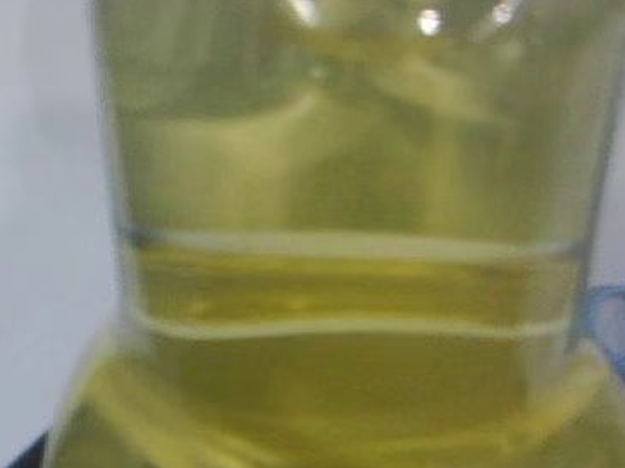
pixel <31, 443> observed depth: 33.1 cm
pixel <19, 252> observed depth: 36.5 cm
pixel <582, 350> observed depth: 34.3 cm
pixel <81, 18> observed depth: 41.7 cm
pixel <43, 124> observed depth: 39.2 cm
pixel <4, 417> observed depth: 33.6 cm
